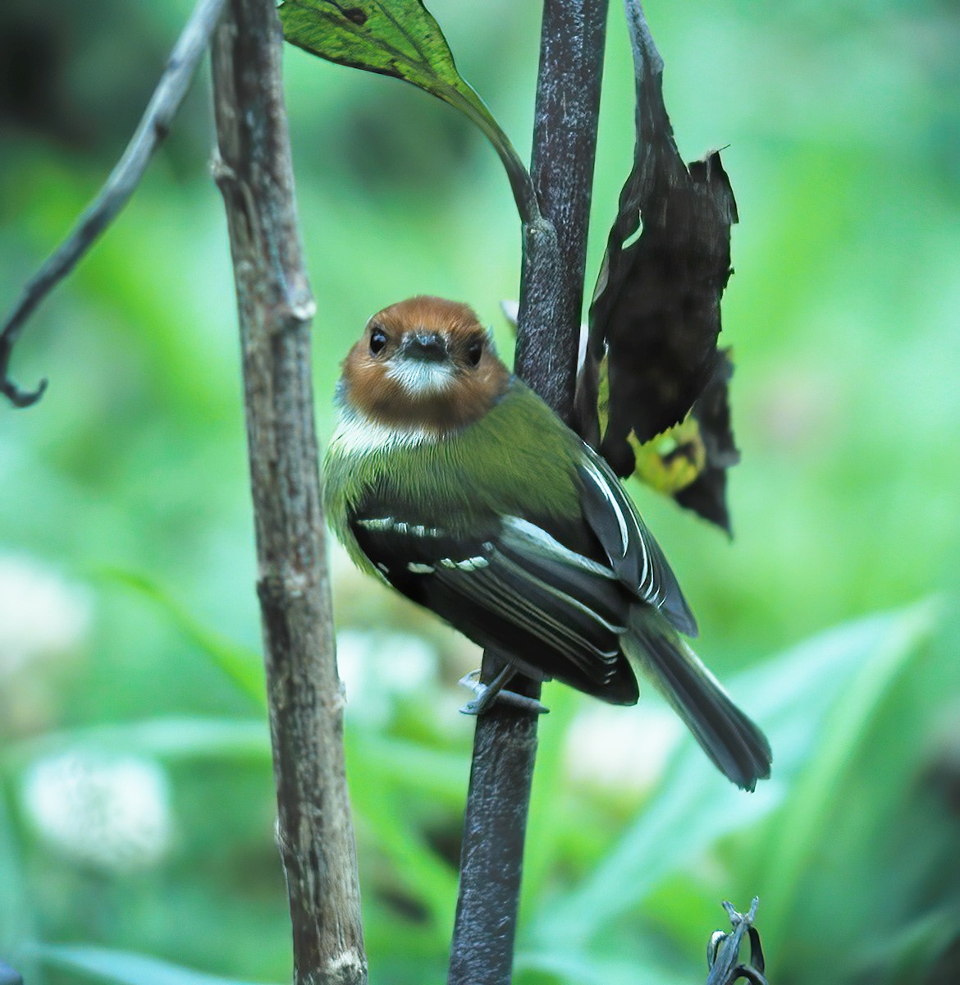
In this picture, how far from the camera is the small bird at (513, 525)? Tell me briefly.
The range from the camera to the small bird at (513, 525) is 24.8 cm.
